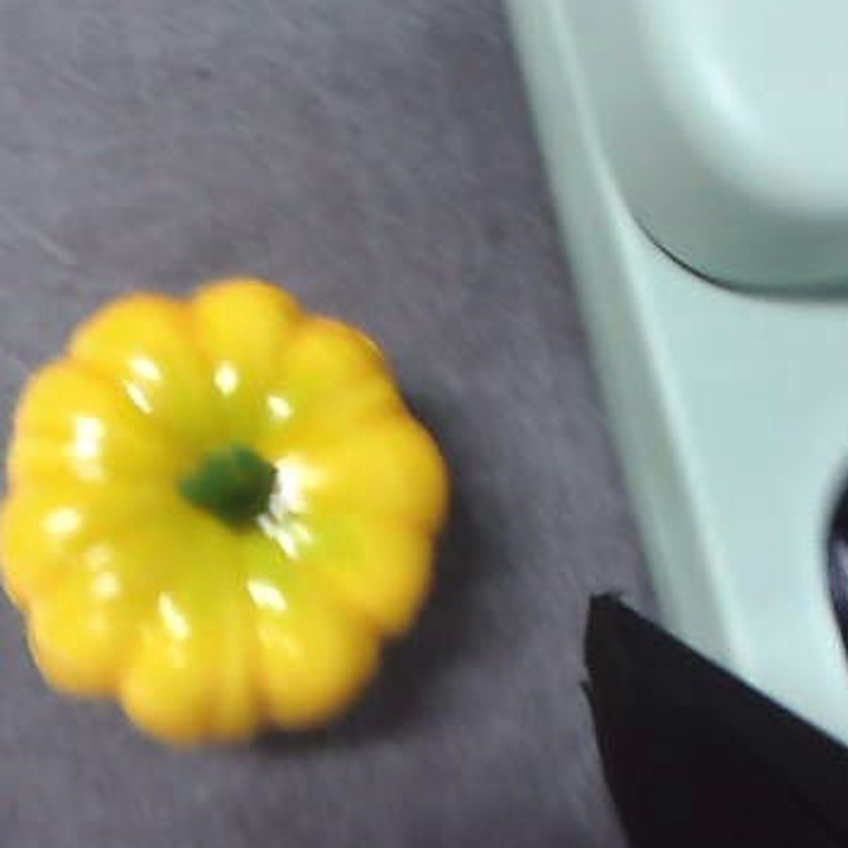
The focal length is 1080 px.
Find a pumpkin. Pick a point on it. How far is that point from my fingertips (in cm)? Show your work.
Where the fingertips would meet: at (297, 635), depth ≈ 12.3 cm
Pumpkin: at (224, 500), depth ≈ 17.1 cm
Forward = object depth − fingertip depth = 17.1 − 12.3 = 4.8 cm
Right of the fingertips ≈ -1.1 cm
Down from the fingertips ≈ -1.0 cm
Total distance = √(forward² + right² + down²) = √(4.8² + (-1.1)² + (-1.0)²) = 5.0 cm
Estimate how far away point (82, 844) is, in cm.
21.1
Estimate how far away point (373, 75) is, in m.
0.262
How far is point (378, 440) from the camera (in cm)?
17.9
